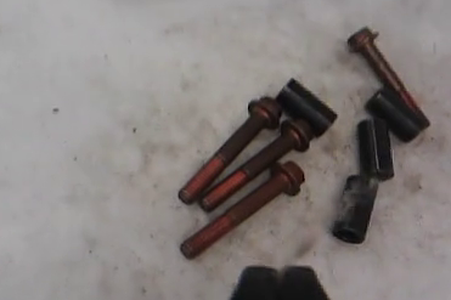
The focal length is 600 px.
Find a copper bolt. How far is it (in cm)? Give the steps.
Pixel: (287, 177)
Edge pixels: (192, 258), (299, 168)
Span in the image = √((299 − 192)² + (258 − 168)²) = 140 px
Physical span ≈ 7.1 cm
Depth = focal length × physical span / span in the image = 600 × 7.1 / 140 = 30.4 cm
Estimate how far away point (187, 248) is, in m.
0.280
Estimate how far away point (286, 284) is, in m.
0.105
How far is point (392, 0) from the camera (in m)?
0.411
